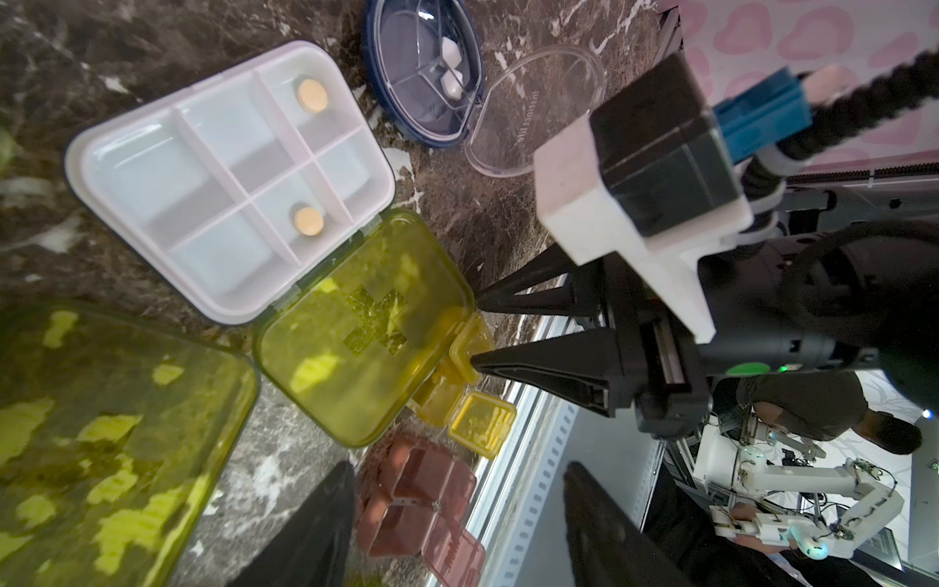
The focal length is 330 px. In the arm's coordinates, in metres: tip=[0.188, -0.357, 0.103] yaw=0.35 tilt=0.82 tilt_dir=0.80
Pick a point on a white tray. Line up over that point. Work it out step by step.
White tray: pixel (197, 174)
Spot straight below the gripper: (327, 382)
Error right in the picture ~ -0.045 m
Error up in the picture ~ 0.084 m
Picture right, in the arm's axes = (cos(yaw), sin(yaw)) = (cos(0.35), sin(0.35)) = (0.939, 0.343)
Picture up, in the arm's axes = (-sin(yaw), cos(yaw)) = (-0.343, 0.939)
Move = error right * picture right + error up * picture up = -0.045 * (0.939, 0.343) + 0.084 * (-0.343, 0.939) = (-0.071, 0.063) m
Goal = tip + move = (0.188, -0.357) + (-0.071, 0.063) = (0.117, -0.294) m
Distance to move = sqrt((-0.071)**2 + 0.063**2) = 0.095 m
Lined up before moving (within 0.02 m)? 0.095 >= 0.02, so no
